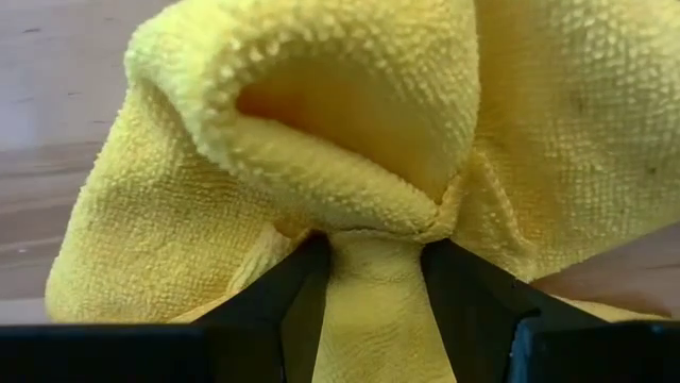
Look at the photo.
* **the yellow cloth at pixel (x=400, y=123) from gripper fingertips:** 48 millimeters
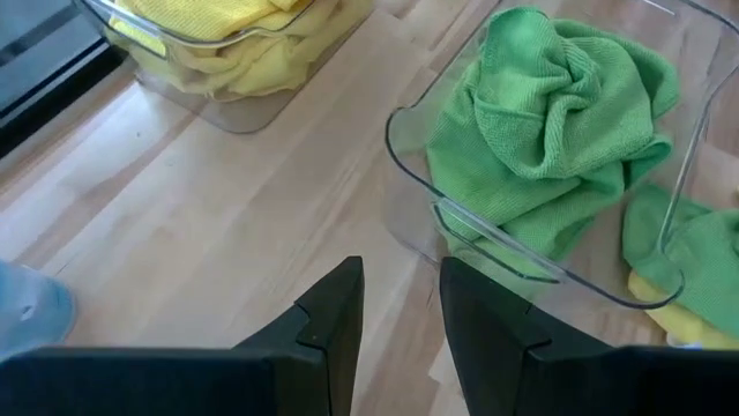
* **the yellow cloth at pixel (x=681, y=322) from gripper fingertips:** 273 millimeters
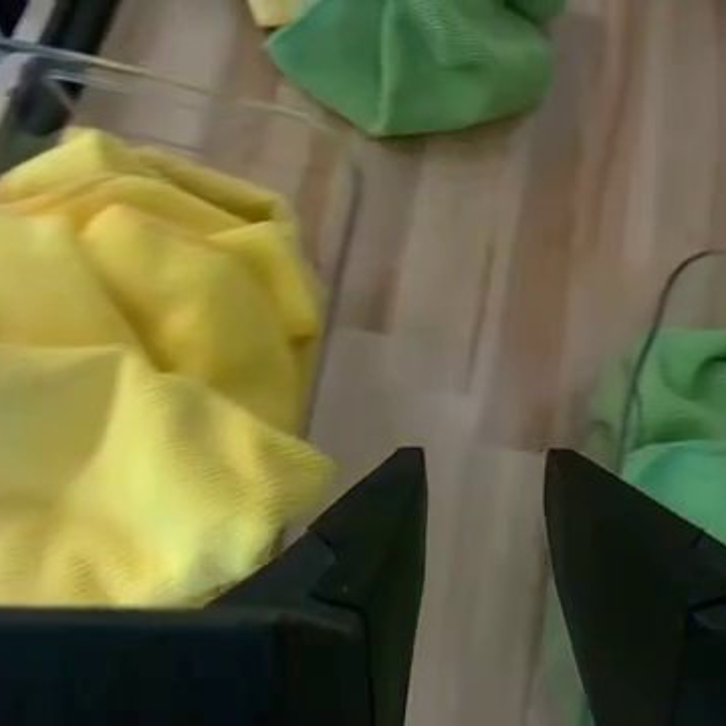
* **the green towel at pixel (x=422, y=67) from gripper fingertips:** 280 millimeters
